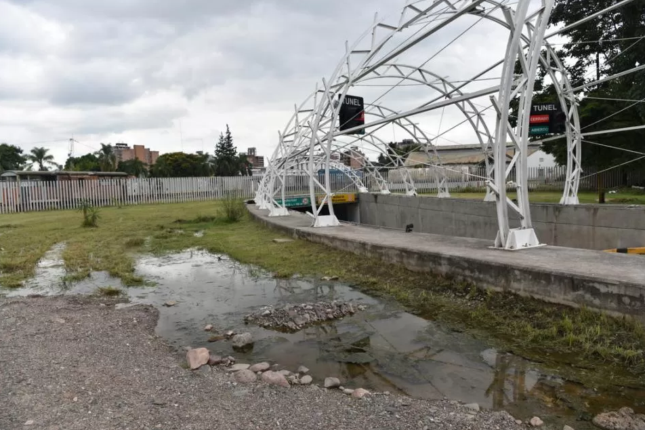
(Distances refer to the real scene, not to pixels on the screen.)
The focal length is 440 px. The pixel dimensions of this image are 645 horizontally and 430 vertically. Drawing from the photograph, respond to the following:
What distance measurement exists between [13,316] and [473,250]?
23.6ft

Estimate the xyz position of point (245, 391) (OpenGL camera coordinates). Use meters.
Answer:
(-0.68, -1.56, -3.87)

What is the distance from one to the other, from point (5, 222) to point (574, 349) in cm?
2261

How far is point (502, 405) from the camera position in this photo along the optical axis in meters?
3.66

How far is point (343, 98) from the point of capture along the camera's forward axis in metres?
12.1

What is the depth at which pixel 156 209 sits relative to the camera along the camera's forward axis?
82.2 ft

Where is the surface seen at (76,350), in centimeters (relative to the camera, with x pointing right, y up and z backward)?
(-270, -148, -479)

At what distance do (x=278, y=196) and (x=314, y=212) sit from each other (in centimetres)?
1158

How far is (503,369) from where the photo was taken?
429 cm

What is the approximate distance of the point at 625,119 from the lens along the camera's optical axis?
66.9ft

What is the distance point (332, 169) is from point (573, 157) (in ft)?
70.3

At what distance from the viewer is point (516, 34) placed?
7225 millimetres

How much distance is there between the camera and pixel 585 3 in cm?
1887

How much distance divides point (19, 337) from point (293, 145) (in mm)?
13546

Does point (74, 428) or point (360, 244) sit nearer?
point (74, 428)

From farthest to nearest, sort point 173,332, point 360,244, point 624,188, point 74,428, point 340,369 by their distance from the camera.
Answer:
point 624,188
point 360,244
point 173,332
point 340,369
point 74,428

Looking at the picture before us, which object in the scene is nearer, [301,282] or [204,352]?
[204,352]

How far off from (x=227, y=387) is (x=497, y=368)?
2.62m

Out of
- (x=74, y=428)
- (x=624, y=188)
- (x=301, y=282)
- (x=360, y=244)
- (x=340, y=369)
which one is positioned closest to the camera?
(x=74, y=428)

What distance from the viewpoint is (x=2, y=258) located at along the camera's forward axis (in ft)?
33.4

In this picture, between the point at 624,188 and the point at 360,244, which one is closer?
the point at 360,244

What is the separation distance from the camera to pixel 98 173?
3647 cm

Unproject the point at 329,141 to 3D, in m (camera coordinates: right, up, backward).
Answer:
(0.20, 2.07, -12.28)
